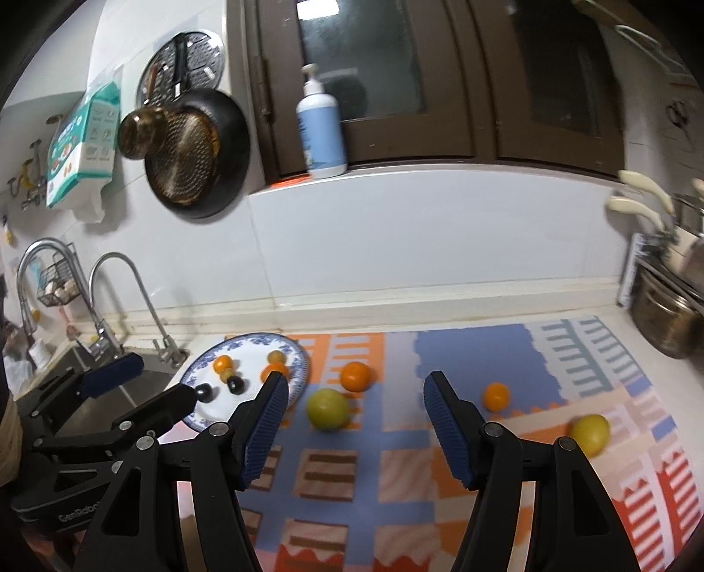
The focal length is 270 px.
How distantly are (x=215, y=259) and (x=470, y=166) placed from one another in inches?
17.89

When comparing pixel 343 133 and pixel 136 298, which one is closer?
pixel 343 133

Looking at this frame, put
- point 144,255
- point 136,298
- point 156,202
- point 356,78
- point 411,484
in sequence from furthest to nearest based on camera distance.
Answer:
point 136,298 → point 144,255 → point 156,202 → point 356,78 → point 411,484

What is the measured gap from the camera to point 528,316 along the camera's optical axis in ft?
1.33

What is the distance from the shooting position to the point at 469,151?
368 mm

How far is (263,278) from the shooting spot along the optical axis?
0.45m

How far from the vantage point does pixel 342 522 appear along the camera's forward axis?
0.19 meters

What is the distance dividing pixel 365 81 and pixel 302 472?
550 millimetres

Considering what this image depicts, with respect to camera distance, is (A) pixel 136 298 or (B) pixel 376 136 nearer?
(B) pixel 376 136

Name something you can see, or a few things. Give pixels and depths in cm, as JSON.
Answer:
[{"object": "mat", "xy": [462, 347], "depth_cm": 37.4}, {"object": "plate", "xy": [299, 357], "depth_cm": 38.8}]

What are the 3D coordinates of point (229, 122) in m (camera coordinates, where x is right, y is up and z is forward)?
(-0.177, 0.252, 0.288)

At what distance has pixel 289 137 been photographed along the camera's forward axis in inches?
15.10

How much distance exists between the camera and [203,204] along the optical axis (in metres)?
0.36

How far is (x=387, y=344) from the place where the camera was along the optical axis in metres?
0.41

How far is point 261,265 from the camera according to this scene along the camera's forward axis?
436 millimetres

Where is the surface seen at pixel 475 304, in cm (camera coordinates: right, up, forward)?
(19.6, -0.2, 41.7)

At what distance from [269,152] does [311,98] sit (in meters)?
0.13

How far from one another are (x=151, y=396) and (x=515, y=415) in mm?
572
